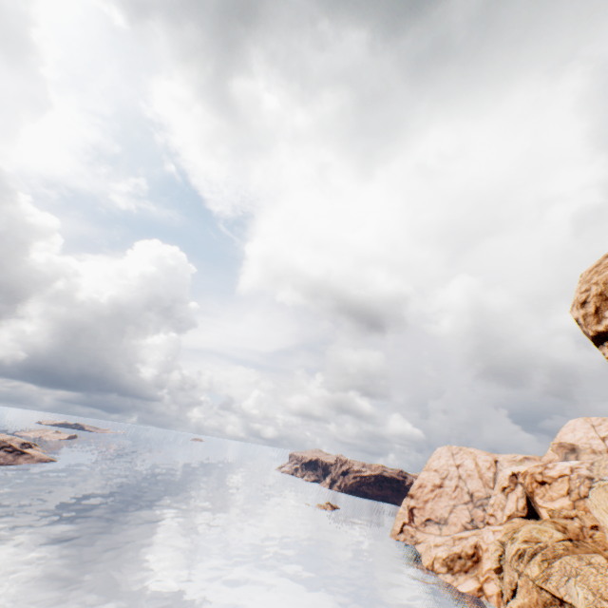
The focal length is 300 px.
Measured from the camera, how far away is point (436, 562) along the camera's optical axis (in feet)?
222

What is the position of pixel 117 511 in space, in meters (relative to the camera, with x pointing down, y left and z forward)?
(49.33, 44.37, 72.25)

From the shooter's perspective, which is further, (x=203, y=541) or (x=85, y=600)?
(x=203, y=541)

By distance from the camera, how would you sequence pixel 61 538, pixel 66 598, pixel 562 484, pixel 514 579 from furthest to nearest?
1. pixel 562 484
2. pixel 61 538
3. pixel 514 579
4. pixel 66 598

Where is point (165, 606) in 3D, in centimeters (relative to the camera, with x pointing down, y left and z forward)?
(3981, 1819, 4000)

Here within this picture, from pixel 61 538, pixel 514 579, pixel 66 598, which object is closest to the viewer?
pixel 66 598

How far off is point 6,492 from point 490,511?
4611 inches

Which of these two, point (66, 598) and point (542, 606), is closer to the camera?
point (66, 598)

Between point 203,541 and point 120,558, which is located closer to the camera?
point 120,558

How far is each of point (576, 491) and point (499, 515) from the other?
1950 cm

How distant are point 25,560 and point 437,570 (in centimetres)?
7649

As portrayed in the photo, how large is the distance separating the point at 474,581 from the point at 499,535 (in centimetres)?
1095

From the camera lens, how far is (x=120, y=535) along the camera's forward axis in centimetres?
5947

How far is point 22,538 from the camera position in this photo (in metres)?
51.9

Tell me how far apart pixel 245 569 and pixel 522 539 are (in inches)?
1903

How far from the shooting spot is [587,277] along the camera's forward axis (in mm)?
11734

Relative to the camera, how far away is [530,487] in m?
67.6

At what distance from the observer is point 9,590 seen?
38.1 metres

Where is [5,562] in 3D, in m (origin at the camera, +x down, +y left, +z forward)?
(37.36, 43.12, 43.88)

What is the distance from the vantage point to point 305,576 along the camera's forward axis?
55219 mm

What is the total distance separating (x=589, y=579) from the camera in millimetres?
42594

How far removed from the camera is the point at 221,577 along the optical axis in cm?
4997

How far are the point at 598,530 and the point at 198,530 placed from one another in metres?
76.3
